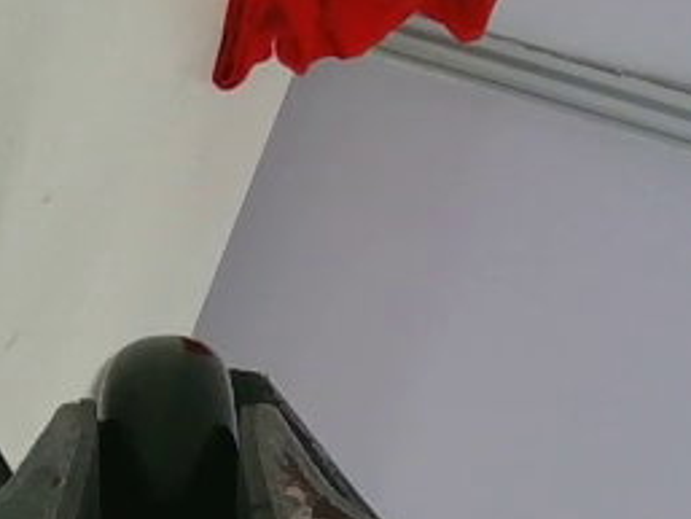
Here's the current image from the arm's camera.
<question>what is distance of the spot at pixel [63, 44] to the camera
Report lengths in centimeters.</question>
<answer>33.8 centimeters, roughly.</answer>
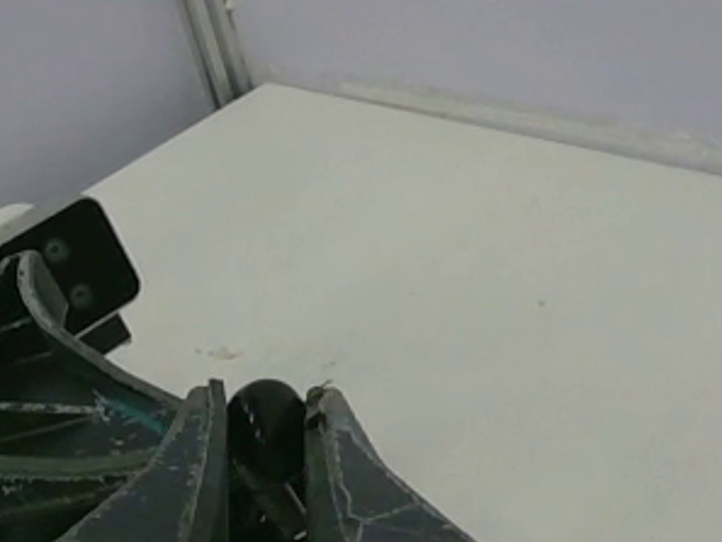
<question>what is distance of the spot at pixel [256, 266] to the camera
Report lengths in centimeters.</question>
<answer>58.7 centimeters, roughly.</answer>
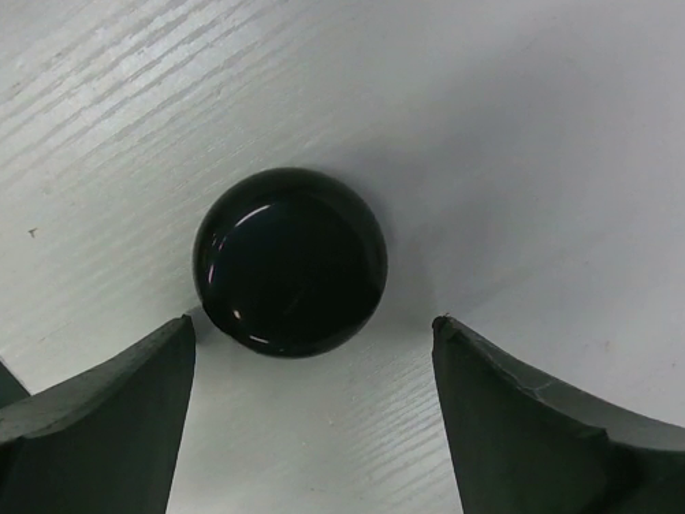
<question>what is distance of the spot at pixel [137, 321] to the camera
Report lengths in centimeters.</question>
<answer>14.5 centimeters, roughly.</answer>
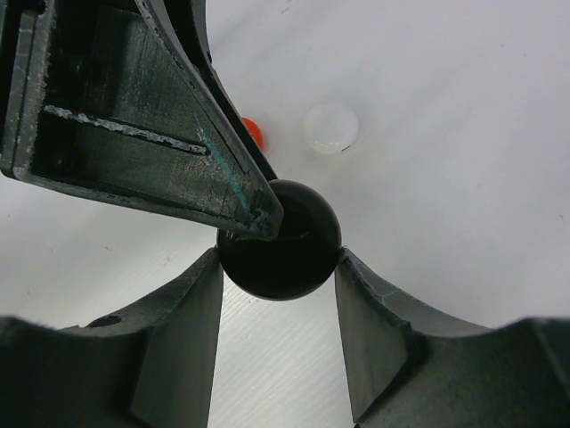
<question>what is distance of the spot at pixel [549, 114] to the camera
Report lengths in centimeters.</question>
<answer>28.3 centimeters, roughly.</answer>
